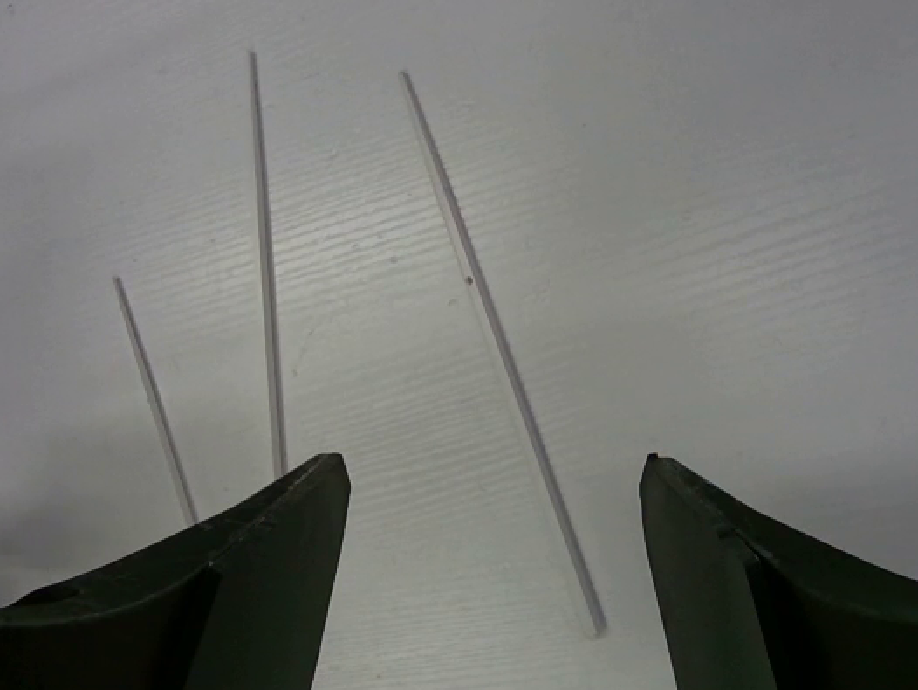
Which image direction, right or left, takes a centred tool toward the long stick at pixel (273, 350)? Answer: Left
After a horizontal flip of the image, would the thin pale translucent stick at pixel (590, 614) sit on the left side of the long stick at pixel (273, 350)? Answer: Yes
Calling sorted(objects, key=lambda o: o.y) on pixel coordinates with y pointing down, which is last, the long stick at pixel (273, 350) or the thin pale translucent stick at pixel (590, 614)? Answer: The thin pale translucent stick
